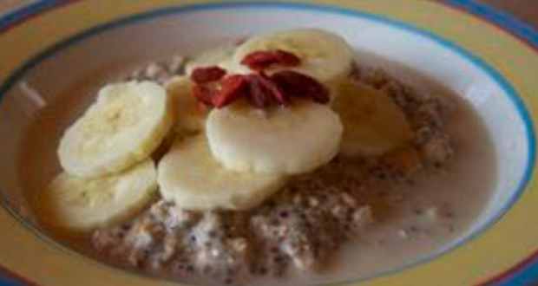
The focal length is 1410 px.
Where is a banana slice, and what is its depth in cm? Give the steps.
Location: (273, 137)
Edges: (207, 137), (339, 137)
Size in pixels = 339 − 207 = 132 px
Physical size ≈ 3.2 cm
Distance from the camera = focal length × physical size / size in pixels = 1410 × 3.2 / 132 = 34.2 cm
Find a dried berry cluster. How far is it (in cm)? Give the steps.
Location: (257, 83)
Edges: (194, 83), (324, 87)
Size in pixels = √((324 − 194)² + (87 − 83)²) = 130 px
Physical size ≈ 3.3 cm
Distance from the camera = focal length × physical size / size in pixels = 1410 × 3.3 / 130 = 35.8 cm
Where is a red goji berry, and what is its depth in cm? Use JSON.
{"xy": [207, 74], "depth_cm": 36.9}
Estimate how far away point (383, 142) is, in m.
0.368
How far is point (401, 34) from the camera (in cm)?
41.9
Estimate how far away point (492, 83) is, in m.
0.392
